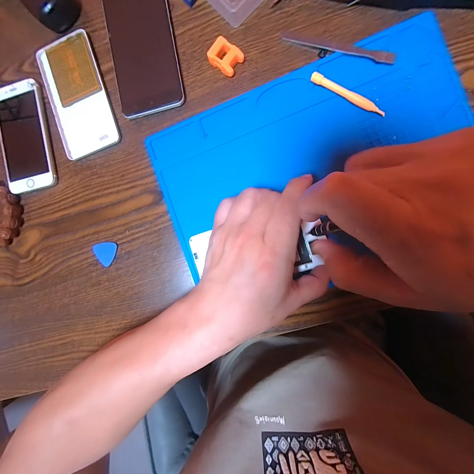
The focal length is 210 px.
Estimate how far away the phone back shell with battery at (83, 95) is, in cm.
26.0
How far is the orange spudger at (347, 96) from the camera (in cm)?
21.6
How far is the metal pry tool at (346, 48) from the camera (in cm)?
22.1
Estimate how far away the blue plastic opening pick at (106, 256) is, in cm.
25.8
